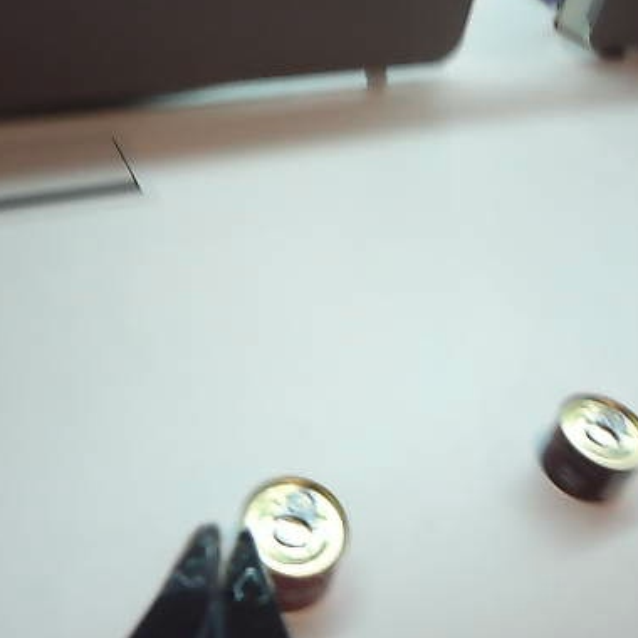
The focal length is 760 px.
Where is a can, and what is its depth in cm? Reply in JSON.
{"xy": [294, 519], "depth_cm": 37.9}
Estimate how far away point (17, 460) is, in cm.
42.9
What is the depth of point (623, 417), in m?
0.462
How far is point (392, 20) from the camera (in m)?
0.803
